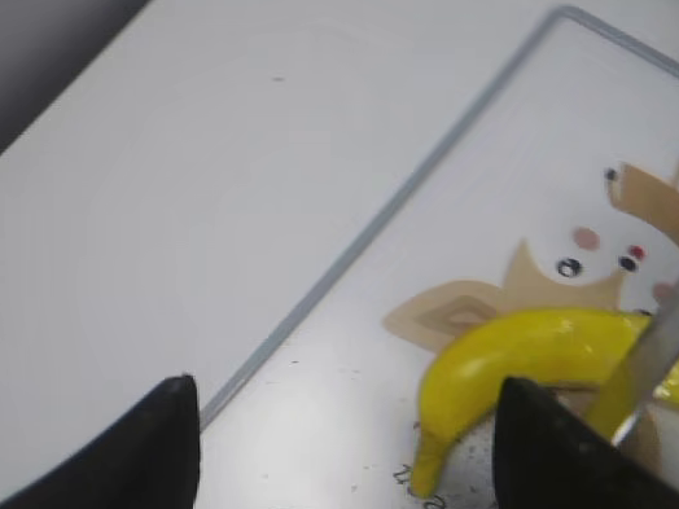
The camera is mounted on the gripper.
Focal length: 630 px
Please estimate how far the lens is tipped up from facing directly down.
Roughly 20°.
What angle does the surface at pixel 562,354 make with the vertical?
Roughly 73°.
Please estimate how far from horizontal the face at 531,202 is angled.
Roughly 1°.
